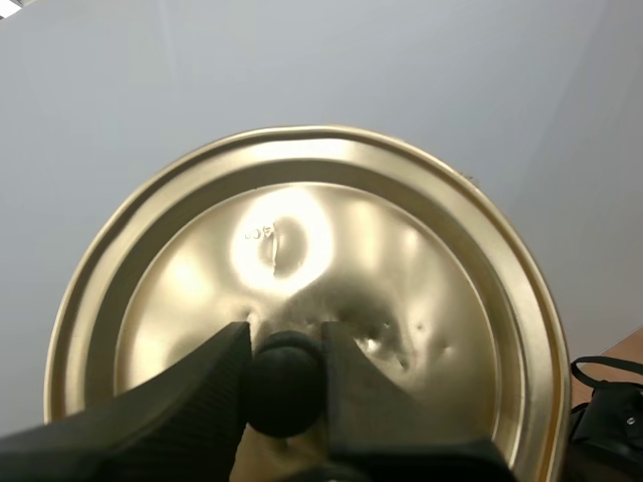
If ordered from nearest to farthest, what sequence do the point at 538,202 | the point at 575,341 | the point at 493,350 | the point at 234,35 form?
1. the point at 493,350
2. the point at 234,35
3. the point at 538,202
4. the point at 575,341

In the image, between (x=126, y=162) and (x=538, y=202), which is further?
(x=538, y=202)

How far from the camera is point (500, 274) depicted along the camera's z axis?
0.429 feet

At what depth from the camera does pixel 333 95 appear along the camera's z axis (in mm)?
433

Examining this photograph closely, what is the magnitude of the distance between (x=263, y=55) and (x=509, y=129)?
31.5 cm

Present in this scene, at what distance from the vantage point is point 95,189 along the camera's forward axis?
0.40 meters

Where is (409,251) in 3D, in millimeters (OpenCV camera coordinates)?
(30, 4, 144)

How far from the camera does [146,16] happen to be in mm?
368

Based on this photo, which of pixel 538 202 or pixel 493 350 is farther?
pixel 538 202

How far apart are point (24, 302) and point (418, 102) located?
1.611 feet

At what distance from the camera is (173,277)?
0.487 ft

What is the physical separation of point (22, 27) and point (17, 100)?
0.211 feet

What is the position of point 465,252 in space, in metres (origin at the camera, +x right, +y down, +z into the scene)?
(0.048, 0.004, 0.137)

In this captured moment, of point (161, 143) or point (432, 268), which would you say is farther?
point (161, 143)

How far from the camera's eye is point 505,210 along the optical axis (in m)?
0.53

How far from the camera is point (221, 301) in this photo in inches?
5.72

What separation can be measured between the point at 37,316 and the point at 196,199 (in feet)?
1.31

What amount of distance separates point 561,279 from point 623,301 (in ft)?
0.44

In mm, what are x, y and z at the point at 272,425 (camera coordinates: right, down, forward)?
(-16, 52, 108)

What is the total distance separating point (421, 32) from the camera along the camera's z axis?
1.432 feet

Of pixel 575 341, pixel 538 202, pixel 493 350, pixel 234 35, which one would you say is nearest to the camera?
pixel 493 350

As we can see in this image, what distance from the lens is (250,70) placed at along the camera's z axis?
1.328 feet

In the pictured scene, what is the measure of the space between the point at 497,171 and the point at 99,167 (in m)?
0.47
